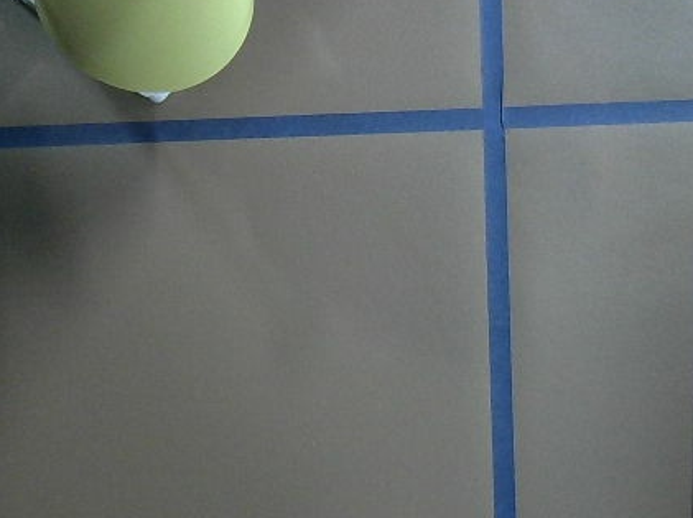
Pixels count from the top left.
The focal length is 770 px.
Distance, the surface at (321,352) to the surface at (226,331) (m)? 0.045
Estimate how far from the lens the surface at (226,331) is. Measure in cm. 35.3
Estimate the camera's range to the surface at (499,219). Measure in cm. 34.8
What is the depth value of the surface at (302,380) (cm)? 35.1
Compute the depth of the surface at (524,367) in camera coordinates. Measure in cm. 34.5
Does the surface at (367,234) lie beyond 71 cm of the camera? No.
